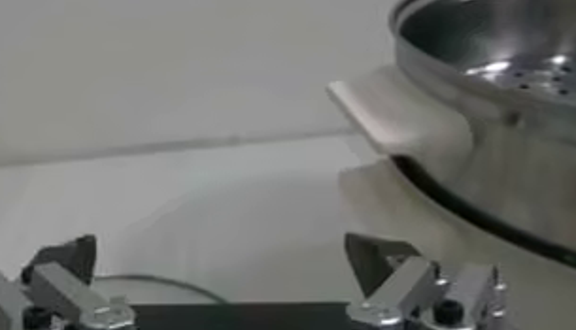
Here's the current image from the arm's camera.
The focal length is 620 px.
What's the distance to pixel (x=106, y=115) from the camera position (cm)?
approx. 69.3 centimeters
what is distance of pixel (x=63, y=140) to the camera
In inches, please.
approx. 27.5 inches
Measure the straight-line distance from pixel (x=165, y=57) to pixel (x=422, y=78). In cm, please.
approx. 40.9 centimeters
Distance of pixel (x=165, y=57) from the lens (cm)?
approx. 67.1 centimeters
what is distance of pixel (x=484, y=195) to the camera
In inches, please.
approx. 12.1 inches
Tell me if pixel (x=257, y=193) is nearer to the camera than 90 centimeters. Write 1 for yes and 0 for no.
1
